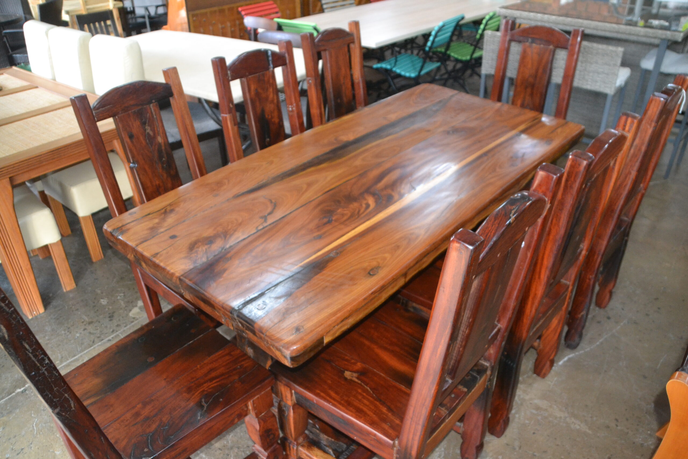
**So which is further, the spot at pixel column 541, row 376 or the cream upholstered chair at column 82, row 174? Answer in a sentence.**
Depth comparison of the spot at pixel column 541, row 376 and the cream upholstered chair at column 82, row 174: the farther is the cream upholstered chair at column 82, row 174.

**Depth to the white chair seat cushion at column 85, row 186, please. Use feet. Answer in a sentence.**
The white chair seat cushion at column 85, row 186 is at a depth of 9.9 ft.

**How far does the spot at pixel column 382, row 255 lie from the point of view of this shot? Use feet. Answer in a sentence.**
The distance between the lens and the spot at pixel column 382, row 255 is 6.3 ft.

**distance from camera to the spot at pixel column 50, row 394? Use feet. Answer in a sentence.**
The distance from the camera to the spot at pixel column 50, row 394 is 4.8 ft.

